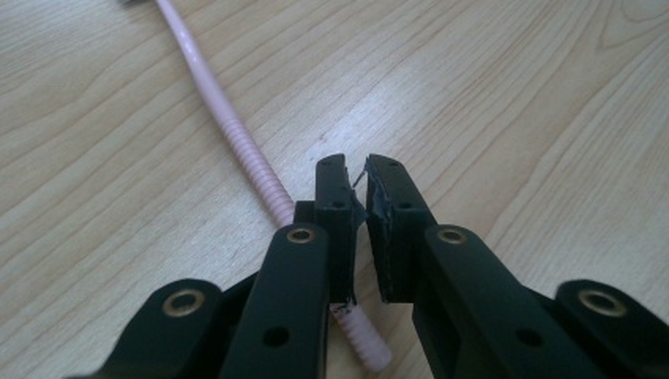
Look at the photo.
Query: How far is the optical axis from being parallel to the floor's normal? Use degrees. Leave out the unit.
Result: 21
